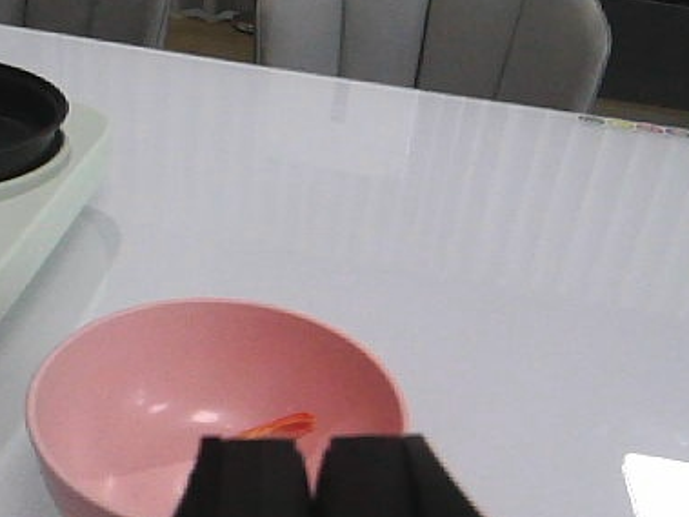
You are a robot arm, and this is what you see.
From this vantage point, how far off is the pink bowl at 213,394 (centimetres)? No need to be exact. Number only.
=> 37
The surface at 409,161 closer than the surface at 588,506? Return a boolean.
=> False
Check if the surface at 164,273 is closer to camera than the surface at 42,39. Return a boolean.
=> True
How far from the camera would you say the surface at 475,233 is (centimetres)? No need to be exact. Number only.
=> 61
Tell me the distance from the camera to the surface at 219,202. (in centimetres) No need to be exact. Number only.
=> 59
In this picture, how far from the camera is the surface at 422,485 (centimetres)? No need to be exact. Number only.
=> 10
